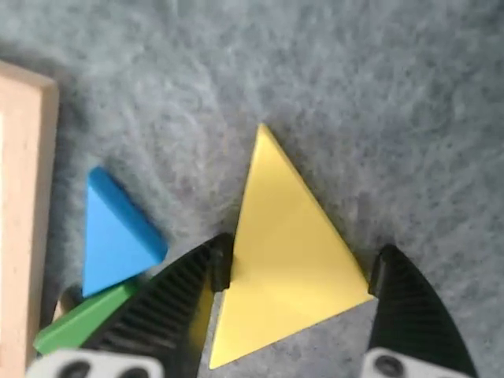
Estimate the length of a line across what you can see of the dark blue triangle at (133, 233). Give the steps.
Actual span ≈ 2.2 cm
Edge pixels: (86, 231), (160, 235)
Span in the image = √((160 − 86)² + (235 − 231)²) = 74 px
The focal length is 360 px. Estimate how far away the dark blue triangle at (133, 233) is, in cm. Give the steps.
Depth = focal length × actual span ÷ span in the image = 360 × 2.2 ÷ 74 = 10.7 cm
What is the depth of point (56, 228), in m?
0.117
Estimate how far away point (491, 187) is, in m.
0.103
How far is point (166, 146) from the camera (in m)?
0.100
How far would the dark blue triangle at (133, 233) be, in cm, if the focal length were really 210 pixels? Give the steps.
Depth = focal length × actual span ÷ span in the image = 210 × 2.2 ÷ 74 = 6.2 cm
